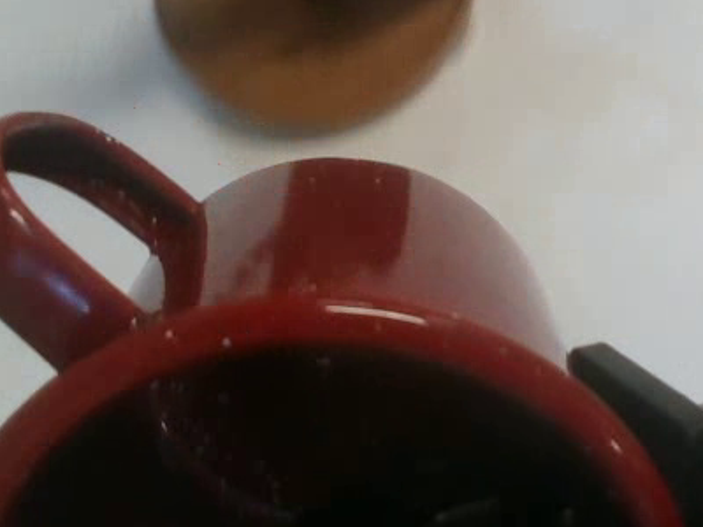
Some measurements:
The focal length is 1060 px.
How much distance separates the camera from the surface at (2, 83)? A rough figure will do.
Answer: Somewhere near 52 cm.
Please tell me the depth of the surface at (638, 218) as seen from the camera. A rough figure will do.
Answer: 43 cm from the camera.
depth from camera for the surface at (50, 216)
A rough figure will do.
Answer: It's 49 cm away.
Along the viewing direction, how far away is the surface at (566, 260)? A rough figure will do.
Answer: Roughly 44 cm.
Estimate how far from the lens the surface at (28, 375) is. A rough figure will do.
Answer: It's about 48 cm away.
